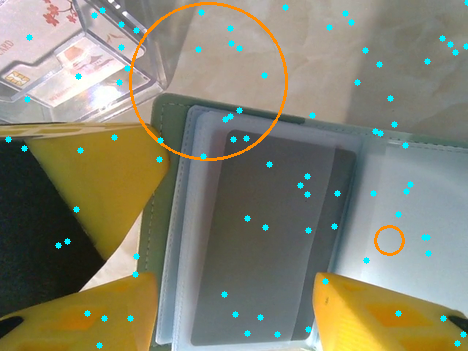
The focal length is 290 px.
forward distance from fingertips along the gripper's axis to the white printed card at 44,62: 10.0 cm
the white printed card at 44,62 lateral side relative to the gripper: left
